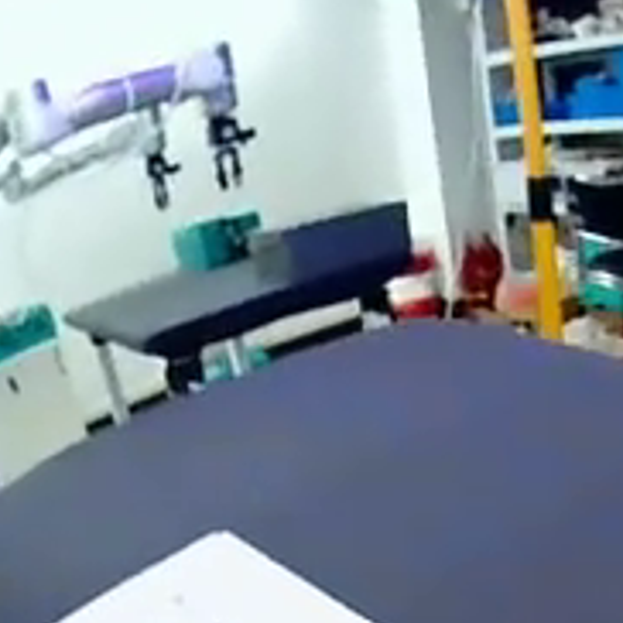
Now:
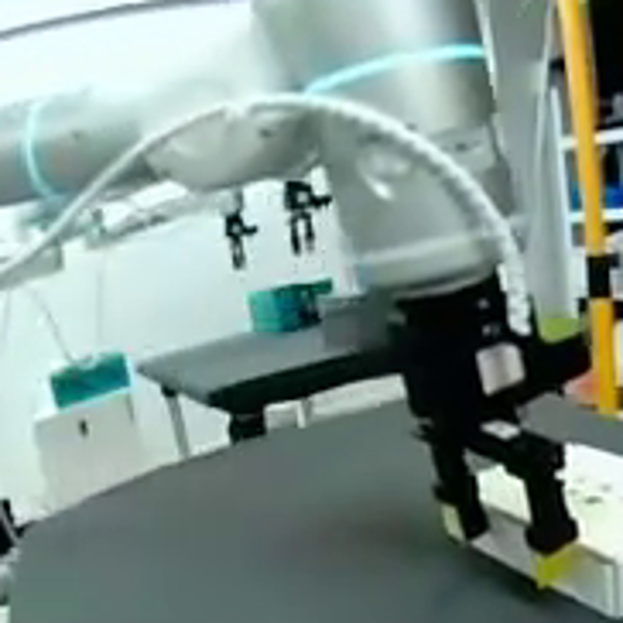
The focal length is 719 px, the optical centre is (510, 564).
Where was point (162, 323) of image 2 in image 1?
[86, 269]
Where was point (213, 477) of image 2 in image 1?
[167, 432]
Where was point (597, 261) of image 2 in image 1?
[539, 184]
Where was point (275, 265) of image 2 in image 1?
[200, 201]
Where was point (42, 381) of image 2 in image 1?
out of view
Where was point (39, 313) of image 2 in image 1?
out of view
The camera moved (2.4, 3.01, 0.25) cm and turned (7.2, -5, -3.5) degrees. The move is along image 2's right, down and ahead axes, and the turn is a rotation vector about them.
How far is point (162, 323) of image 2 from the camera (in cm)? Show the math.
Match in image 1: (86, 269)
Lens distortion: too large to triangulate
Depth by eye ~ 291.3 cm
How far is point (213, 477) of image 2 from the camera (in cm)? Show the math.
Match in image 1: (167, 432)
Lens distortion: too large to triangulate
Depth by eye ~ 82.8 cm
